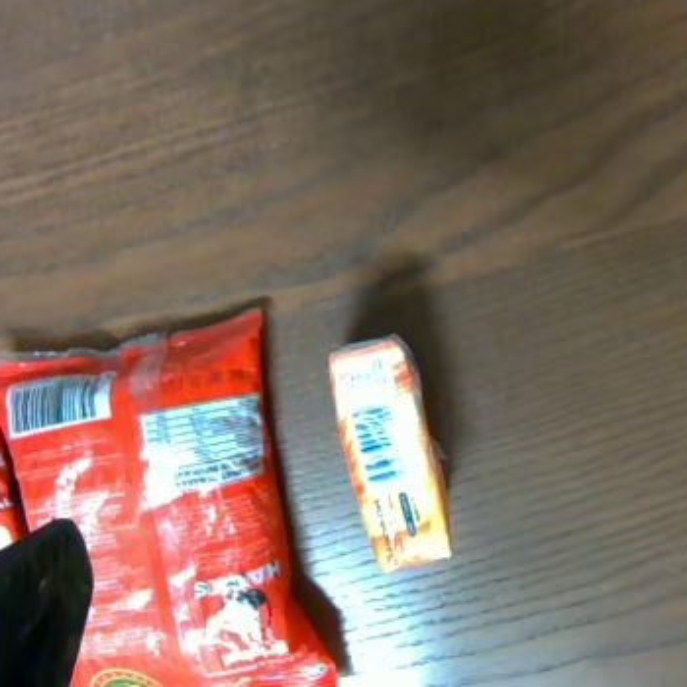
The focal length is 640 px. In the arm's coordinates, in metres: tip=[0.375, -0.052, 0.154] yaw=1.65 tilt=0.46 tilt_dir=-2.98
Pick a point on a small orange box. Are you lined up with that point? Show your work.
Small orange box: at (383, 430)
Where the gripper would land: (406, 448)
Gap right in the picture ≈ -0.008 m
Gap up in the picture ≈ 0.006 m
Picture right, in the arm's axes = (cos(yaw), sin(yaw)) = (cos(1.65), sin(1.65)) = (-0.079, 0.997)
Picture up, in the arm's axes = (-sin(yaw), cos(yaw)) = (-0.997, -0.079)
Move = gap right × picture right + gap up × picture up = -0.008 × (-0.079, 0.997) + 0.006 × (-0.997, -0.079) = (-0.005, -0.008) m
Target = tip + move = (0.375, -0.052) + (-0.005, -0.008) = (0.370, -0.060) m
Distance to move = √((-0.005)² + (-0.008)²) = 0.009 m
Lined up (within 0.02 m)? 0.009 < 0.02, so yes
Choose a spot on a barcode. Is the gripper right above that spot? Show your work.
Barcode: at (52, 403)
Where the gripper would land: (406, 448)
Gap right in the picture ≈ -0.134 m
Gap up in the picture ≈ 0.011 m
Picture right, in the arm's axes = (cos(yaw), sin(yaw)) = (cos(1.65), sin(1.65)) = (-0.079, 0.997)
Picture up, in the arm's axes = (-sin(yaw), cos(yaw)) = (-0.997, -0.079)
Move = gap right × picture right + gap up × picture up = -0.134 × (-0.079, 0.997) + 0.011 × (-0.997, -0.079) = (0.000, -0.134) m
Target = tip + move = (0.375, -0.052) + (0.000, -0.134) = (0.375, -0.186) m
Distance to move = √(0.000² + (-0.134)²) = 0.134 m
Lined up (within 0.02 m)? 0.134 ≥ 0.02, so no
